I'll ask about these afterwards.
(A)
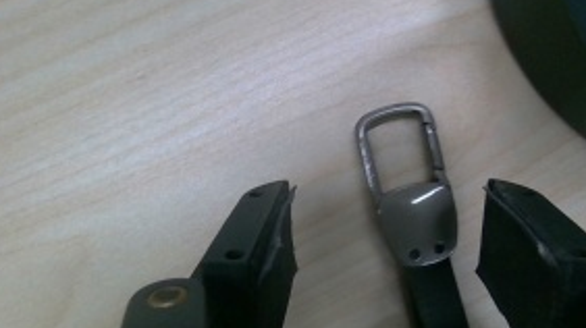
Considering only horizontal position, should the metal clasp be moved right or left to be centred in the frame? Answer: Left
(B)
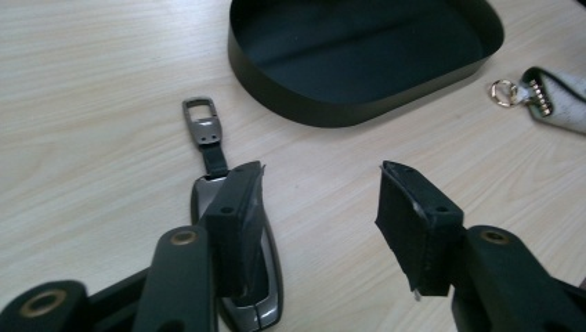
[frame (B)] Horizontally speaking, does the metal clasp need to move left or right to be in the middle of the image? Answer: Right
